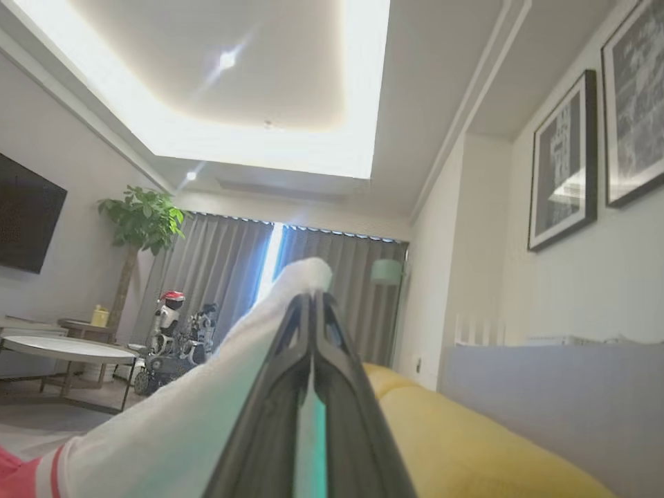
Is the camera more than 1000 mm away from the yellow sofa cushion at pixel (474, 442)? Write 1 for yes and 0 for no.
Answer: 0
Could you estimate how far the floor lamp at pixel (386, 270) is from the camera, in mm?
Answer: 3428
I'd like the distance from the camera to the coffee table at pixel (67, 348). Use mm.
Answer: 1891
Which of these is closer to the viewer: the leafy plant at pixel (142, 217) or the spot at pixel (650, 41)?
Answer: spot at pixel (650, 41)
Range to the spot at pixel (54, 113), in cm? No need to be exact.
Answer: 262
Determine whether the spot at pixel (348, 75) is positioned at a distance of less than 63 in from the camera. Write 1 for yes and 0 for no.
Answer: 0
